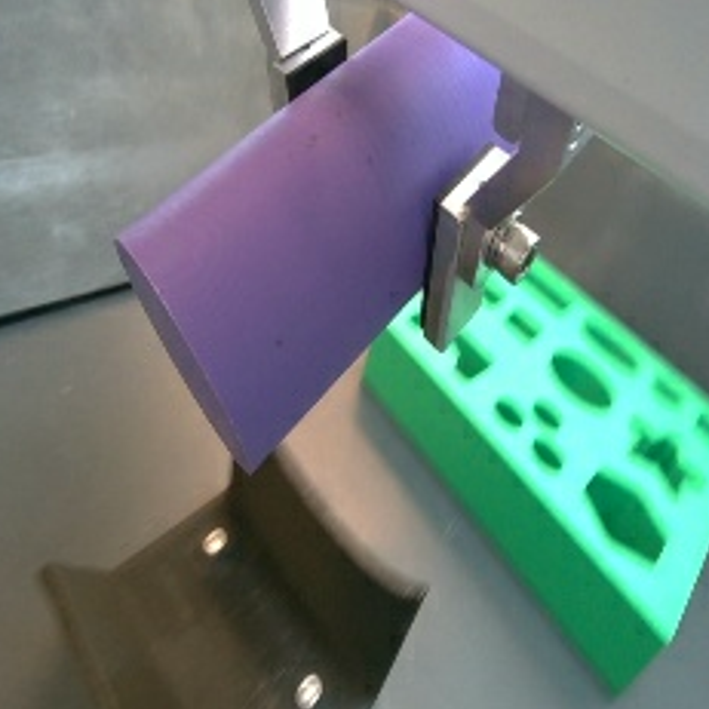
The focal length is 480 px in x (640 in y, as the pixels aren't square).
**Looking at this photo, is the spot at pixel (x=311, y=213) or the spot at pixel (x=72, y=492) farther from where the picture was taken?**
spot at pixel (x=72, y=492)

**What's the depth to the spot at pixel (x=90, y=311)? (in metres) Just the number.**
0.351

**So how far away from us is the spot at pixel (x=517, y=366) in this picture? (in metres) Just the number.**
0.365

